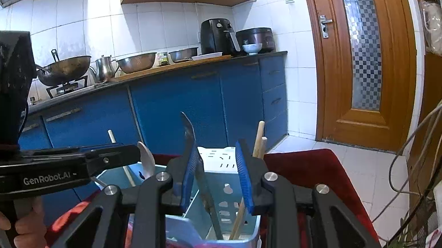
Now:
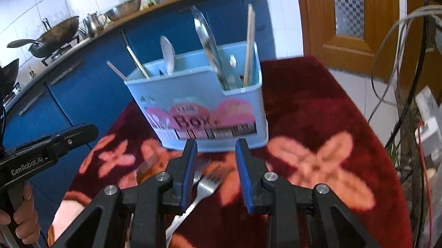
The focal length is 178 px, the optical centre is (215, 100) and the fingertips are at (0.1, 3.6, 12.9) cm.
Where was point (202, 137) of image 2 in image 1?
out of view
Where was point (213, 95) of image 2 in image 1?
[192, 240]
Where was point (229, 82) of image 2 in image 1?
[220, 206]
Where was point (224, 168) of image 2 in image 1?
out of view
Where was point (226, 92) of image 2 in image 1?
[209, 240]
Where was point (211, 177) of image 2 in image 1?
out of view
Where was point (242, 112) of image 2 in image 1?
out of view
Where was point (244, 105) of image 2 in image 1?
out of view
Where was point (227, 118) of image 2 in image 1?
out of view
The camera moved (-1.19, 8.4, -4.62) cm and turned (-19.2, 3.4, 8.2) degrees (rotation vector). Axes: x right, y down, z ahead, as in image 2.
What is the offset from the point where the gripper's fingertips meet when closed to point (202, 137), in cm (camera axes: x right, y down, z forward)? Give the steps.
In image 1: out of view, so can't triangulate
Estimated depth: about 25.3 cm
Right of the camera = (x - centre x) * depth / focal length = (202 - 215) * 25.3 / 178 = -1.8 cm
Down from the camera = (y - centre y) * depth / focal length = (137 - 100) * 25.3 / 178 = 5.3 cm
From the fingertips = (right, down, depth) - fingertips = (-1.8, 5.3, 25.3) - (0.1, 3.6, 12.9) = (-1.9, 1.7, 12.4) cm
Would the fingertips close on that exact spot? no
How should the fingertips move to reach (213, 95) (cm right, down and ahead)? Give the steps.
In image 1: (192, 240)
Lens distortion: too large to triangulate
Estimated depth: about 20.7 cm
Right of the camera = (x - centre x) * depth / focal length = (213 - 215) * 20.7 / 178 = -0.2 cm
Down from the camera = (y - centre y) * depth / focal length = (95 - 100) * 20.7 / 178 = -0.6 cm
From the fingertips = (right, down, depth) - fingertips = (-0.2, -0.6, 20.7) - (0.1, 3.6, 12.9) = (-0.3, -4.2, 7.8) cm
Would the fingertips close on that exact spot? no
